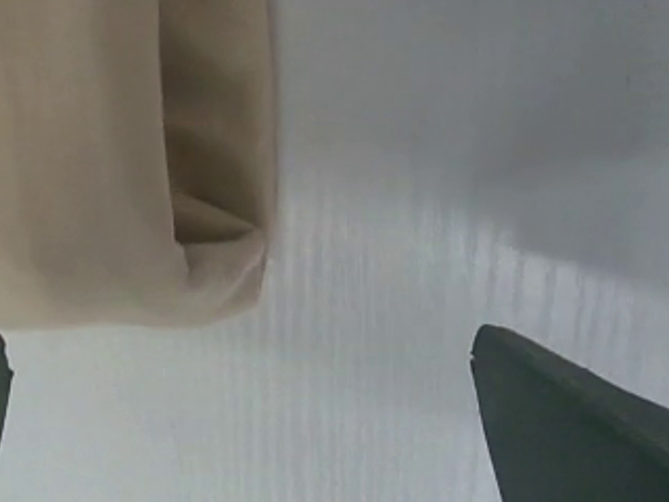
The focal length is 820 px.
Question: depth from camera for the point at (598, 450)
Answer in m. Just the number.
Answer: 0.101

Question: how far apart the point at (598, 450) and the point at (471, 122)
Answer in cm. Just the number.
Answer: 8.4

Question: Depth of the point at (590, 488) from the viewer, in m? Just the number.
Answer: 0.104

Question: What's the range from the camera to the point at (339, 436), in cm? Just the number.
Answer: 21.1

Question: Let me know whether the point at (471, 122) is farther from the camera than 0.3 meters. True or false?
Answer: False

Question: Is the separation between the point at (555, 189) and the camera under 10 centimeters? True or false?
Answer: False

